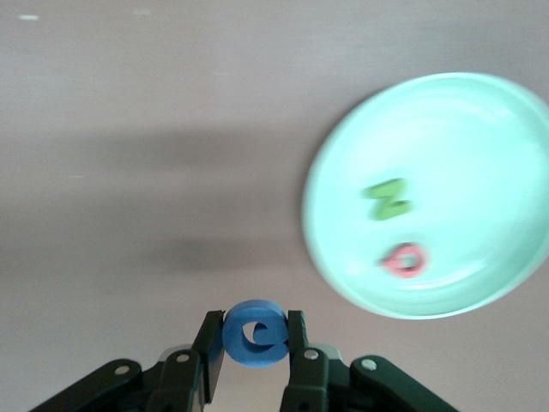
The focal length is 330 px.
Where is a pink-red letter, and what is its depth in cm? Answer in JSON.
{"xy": [403, 259], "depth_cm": 28.8}
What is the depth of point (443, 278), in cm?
29.5
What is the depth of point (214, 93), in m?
0.253
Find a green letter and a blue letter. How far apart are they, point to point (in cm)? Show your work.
Green letter: pixel (388, 199), depth ≈ 27.2 cm
Blue letter: pixel (255, 332), depth ≈ 14.8 cm
Gap in the image plane ≈ 11.9 cm
Depth gap = 27.2 - 14.8 = 12.4 cm
Total distance = √(gap in the image plane² + depth gap²) = √(11.9² + 12.4²) = 17.2 cm
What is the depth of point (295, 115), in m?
0.258
